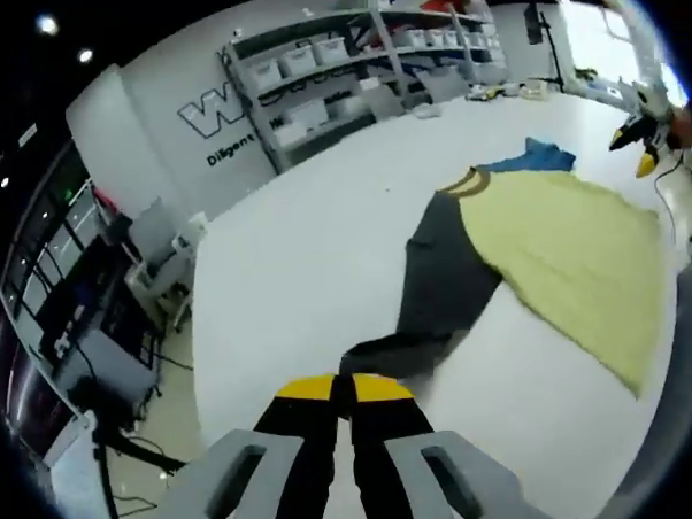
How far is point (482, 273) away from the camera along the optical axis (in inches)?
10.36

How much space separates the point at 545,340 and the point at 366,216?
0.364m

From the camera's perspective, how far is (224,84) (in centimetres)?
176.8

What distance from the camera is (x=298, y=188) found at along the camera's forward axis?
0.724 m

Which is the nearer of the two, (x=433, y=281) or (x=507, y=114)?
(x=433, y=281)

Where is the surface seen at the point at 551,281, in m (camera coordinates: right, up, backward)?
(0.243, -0.025, -0.213)

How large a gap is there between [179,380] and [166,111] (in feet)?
7.946

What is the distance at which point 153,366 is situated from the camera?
55.19 inches

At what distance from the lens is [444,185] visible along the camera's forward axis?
44.4 cm

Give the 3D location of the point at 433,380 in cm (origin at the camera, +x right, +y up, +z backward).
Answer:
(8.4, -11.5, -20.2)

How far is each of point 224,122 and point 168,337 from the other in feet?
7.064

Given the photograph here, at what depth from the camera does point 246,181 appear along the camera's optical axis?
2.340 m

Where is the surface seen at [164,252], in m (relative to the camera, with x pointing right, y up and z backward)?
(-1.569, 0.074, -1.696)

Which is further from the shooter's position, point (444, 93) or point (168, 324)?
point (168, 324)

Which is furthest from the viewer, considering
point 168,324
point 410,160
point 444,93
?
point 168,324

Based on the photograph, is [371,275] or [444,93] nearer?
[371,275]

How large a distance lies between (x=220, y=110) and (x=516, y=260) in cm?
266.5

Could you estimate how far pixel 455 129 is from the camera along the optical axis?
0.694 m

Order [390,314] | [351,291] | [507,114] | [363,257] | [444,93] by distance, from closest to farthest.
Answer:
[390,314] < [351,291] < [363,257] < [507,114] < [444,93]

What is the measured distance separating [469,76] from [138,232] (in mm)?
4385

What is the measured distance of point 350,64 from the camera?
2270mm

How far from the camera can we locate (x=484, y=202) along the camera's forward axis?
35.5 cm

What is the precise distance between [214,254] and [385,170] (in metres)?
0.516
